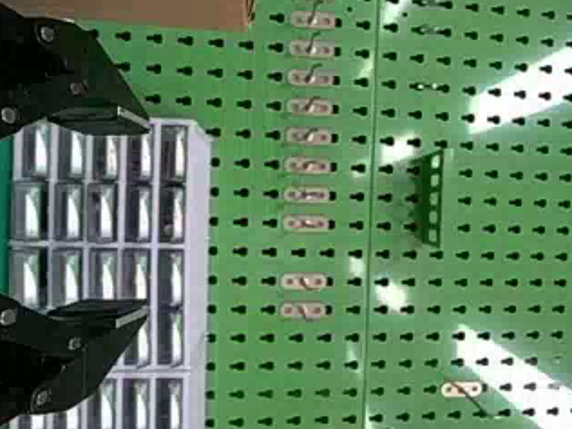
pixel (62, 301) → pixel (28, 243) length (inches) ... 3
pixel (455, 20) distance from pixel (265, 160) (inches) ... 17
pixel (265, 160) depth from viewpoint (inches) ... 27
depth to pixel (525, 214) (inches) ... 28
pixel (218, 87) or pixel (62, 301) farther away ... pixel (218, 87)
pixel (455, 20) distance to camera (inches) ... 27
